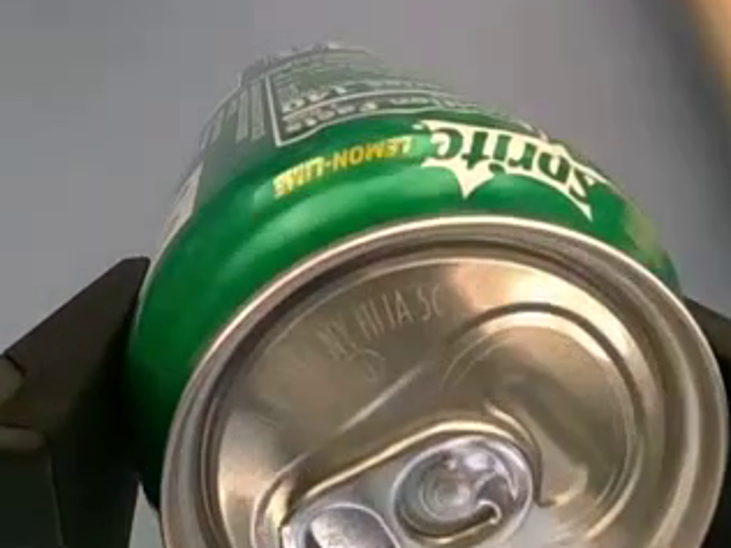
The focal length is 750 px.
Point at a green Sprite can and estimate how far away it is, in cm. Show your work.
Position in the image: (424, 378)
Endpoints: (137, 323), (692, 323)
Apparent size = 692 − 137 = 555 px
Actual size ≈ 5.5 cm
Distance from the camera = focal length × actual size ÷ apparent size = 750 × 5.5 ÷ 555 = 7.4 cm
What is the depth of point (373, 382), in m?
0.070
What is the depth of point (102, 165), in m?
0.273
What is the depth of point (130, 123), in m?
0.277
